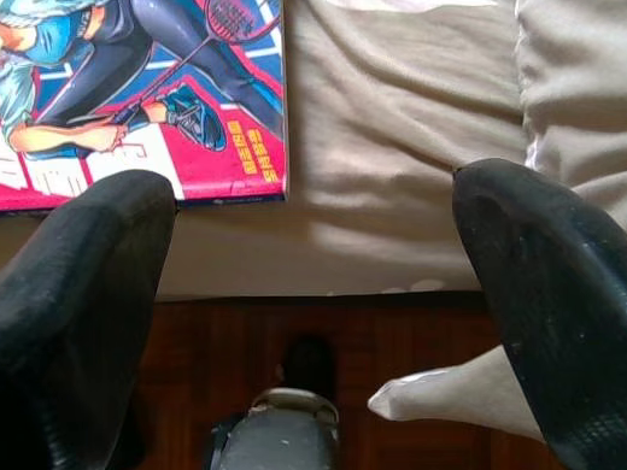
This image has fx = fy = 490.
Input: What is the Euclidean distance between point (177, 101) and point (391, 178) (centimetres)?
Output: Close to 11.9cm.
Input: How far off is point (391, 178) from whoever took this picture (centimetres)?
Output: The depth is 25.3cm.
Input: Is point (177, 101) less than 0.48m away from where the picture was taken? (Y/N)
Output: Y.
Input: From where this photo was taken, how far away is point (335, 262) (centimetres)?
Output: 27.3cm or so.
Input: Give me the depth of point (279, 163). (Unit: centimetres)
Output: The camera is 24.4cm from point (279, 163).
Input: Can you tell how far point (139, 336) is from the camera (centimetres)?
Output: Estimated at 8.3cm.
